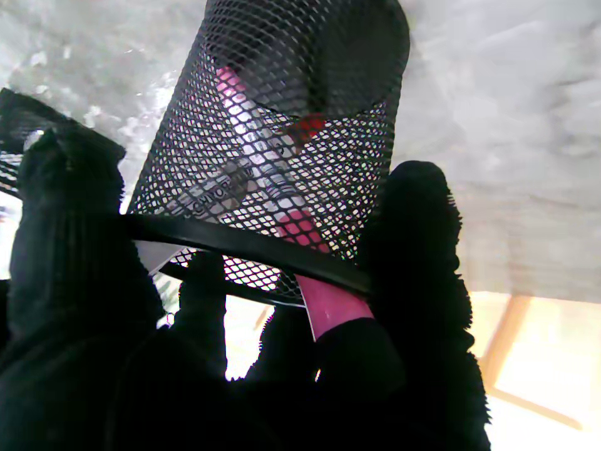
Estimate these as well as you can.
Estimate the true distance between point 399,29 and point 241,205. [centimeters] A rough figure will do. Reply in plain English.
The distance from point 399,29 to point 241,205 is 8 centimeters.
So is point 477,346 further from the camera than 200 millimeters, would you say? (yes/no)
yes
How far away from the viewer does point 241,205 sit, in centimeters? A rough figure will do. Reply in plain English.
In camera coordinates, point 241,205 has a depth of 9 centimeters.
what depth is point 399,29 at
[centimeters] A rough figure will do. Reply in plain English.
The estimated depth of point 399,29 from the camera is 12 centimeters.
